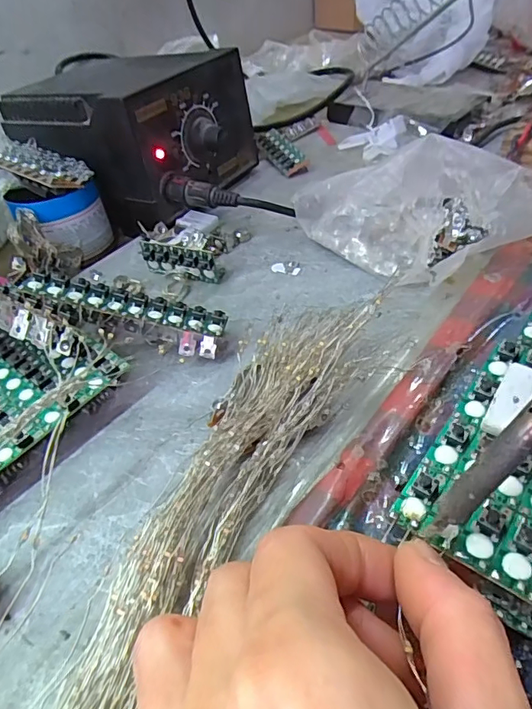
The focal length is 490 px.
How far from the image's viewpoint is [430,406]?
0.663 feet

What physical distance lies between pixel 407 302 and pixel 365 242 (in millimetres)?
51

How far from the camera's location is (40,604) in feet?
0.525

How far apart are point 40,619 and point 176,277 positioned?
183mm

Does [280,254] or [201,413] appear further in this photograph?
[280,254]

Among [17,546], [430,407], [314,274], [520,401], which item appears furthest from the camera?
[314,274]

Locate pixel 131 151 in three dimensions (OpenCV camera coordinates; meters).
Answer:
(-0.080, -0.120, 0.293)

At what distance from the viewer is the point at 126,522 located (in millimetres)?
179

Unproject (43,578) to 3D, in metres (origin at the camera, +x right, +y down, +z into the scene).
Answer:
(-0.076, 0.077, 0.166)

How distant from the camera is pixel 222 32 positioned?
643 mm

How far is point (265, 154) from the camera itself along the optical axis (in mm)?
398

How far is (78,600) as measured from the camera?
160 mm

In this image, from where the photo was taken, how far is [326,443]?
198mm

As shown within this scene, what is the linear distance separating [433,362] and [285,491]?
87mm

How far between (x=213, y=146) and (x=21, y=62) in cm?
25.7

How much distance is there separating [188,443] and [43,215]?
0.587 feet

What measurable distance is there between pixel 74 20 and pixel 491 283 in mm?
464

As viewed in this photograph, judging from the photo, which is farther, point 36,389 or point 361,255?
point 361,255

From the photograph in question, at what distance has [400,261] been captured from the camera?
281 mm

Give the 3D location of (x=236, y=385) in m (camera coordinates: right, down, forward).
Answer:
(-0.012, 0.013, 0.209)

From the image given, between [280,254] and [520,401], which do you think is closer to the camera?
[520,401]

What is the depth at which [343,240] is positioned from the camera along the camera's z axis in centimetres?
29.3

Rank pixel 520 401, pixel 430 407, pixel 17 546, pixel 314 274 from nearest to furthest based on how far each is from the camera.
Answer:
pixel 520 401 → pixel 17 546 → pixel 430 407 → pixel 314 274
